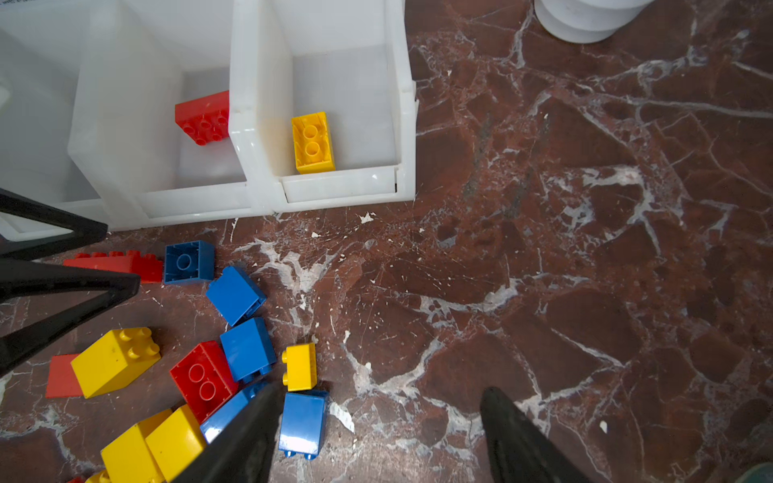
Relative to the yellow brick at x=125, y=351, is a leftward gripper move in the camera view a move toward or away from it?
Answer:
toward
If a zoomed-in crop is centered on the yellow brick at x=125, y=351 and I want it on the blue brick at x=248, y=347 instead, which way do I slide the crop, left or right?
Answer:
right
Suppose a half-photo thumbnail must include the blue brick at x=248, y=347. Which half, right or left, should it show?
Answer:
left
